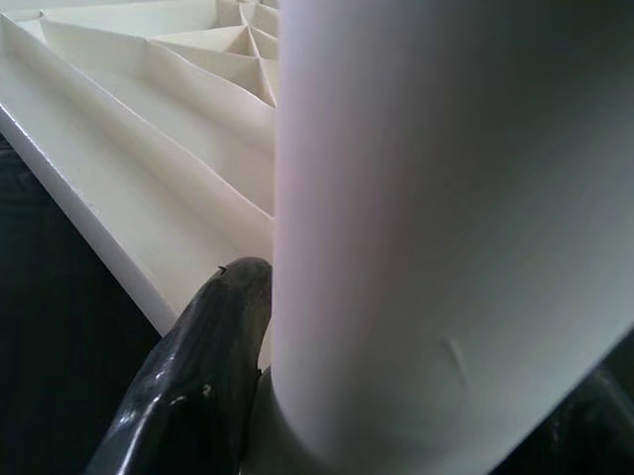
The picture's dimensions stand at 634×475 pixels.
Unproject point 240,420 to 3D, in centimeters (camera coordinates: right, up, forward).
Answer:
(-1.2, -2.9, 6.1)

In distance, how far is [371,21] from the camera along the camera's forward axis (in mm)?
44

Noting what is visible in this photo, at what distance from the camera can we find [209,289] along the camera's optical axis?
0.072 metres

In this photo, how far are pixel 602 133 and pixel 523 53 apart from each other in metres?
0.013

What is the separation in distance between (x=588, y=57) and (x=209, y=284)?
2.54 inches

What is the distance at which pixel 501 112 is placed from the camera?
0.141 feet

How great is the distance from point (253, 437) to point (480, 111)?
59 millimetres

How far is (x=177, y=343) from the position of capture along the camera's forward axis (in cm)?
6.1

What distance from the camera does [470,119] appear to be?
0.144ft

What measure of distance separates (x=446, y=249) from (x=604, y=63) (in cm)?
2.5

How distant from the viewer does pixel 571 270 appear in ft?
0.174

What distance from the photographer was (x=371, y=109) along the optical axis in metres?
0.047

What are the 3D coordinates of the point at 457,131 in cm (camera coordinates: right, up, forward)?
(1.6, 1.1, 4.5)

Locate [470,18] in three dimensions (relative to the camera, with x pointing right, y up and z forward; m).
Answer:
(0.015, 0.021, 0.040)

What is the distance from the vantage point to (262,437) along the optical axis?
0.065 meters

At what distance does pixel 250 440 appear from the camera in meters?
0.066
